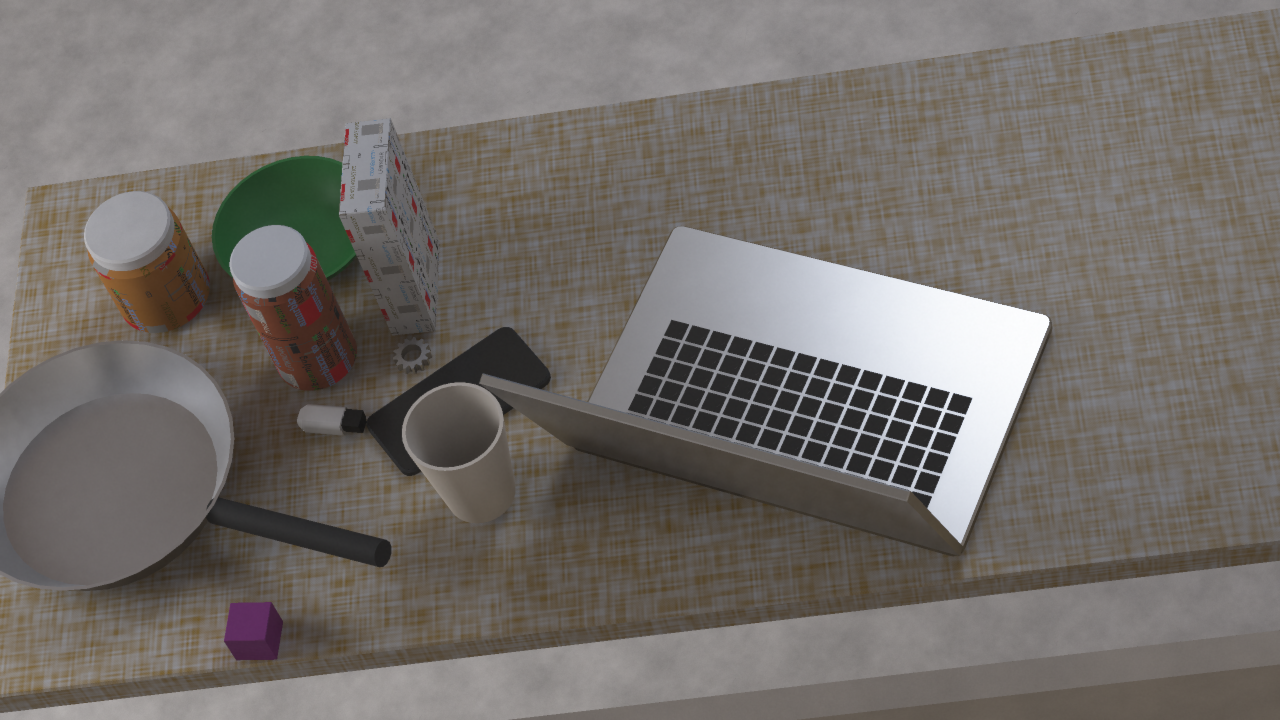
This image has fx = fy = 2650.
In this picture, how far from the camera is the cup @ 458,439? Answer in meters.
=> approx. 2.13 m
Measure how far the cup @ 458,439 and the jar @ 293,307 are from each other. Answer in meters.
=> approx. 0.17 m
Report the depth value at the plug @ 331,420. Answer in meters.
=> approx. 2.19 m
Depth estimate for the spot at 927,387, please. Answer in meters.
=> approx. 2.12 m
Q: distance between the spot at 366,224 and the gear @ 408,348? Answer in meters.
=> approx. 0.15 m
